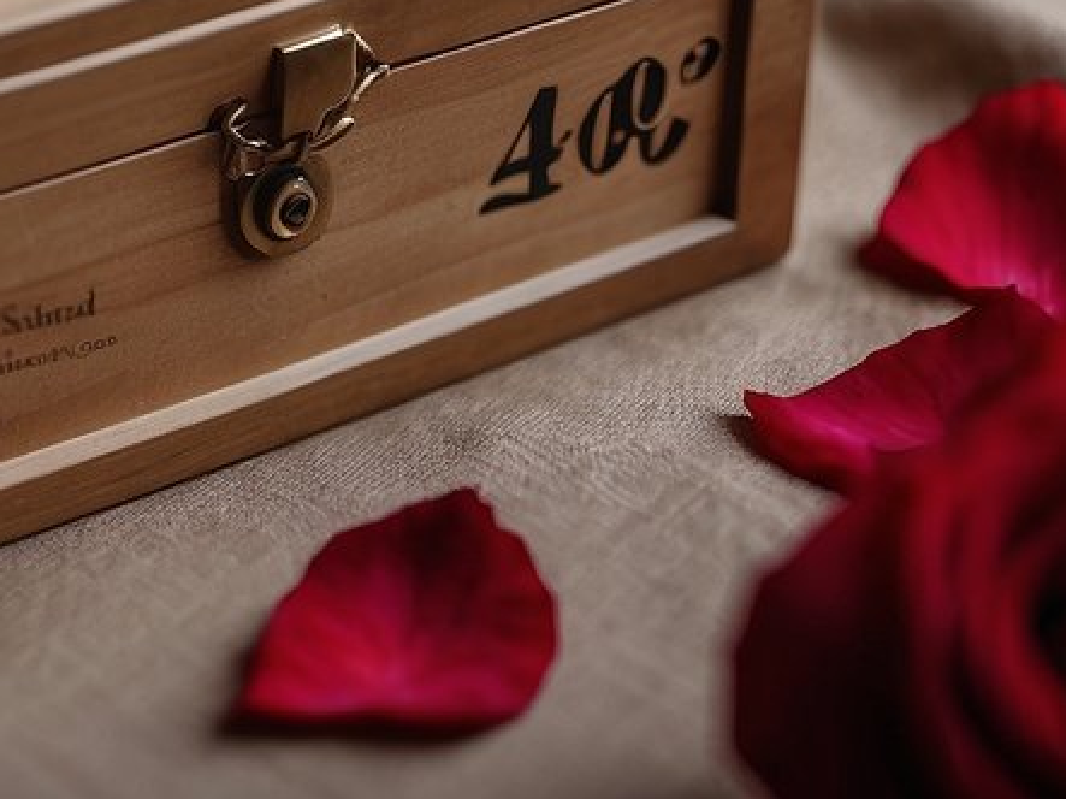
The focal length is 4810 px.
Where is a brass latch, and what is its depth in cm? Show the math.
Location: (292, 140)
Edge pixels: (246, 249), (342, 25)
Span in the image = √((342 - 246)² + (249 - 25)²) = 244 px
Physical span ≈ 2.7 cm
Distance = focal length × physical span / span in the image = 4810 × 2.7 / 244 = 53.2 cm
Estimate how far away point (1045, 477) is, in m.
0.459
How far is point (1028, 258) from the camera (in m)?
0.575
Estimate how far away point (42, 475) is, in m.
0.527
